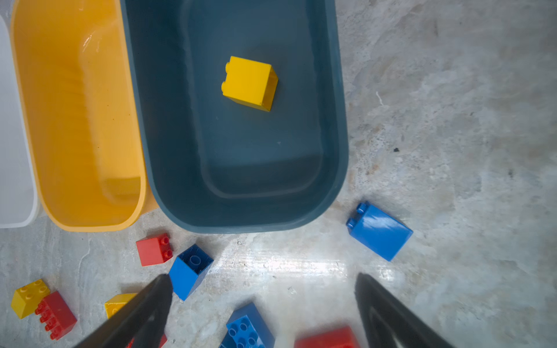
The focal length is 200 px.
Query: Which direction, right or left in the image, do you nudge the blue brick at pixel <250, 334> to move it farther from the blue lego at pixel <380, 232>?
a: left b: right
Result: a
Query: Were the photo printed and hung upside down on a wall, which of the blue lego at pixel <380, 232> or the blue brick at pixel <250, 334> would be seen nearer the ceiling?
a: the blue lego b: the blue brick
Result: b
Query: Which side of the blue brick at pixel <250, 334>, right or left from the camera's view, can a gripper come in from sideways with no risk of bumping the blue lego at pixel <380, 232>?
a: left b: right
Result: a
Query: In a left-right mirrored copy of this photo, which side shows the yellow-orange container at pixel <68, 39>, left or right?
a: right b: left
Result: a
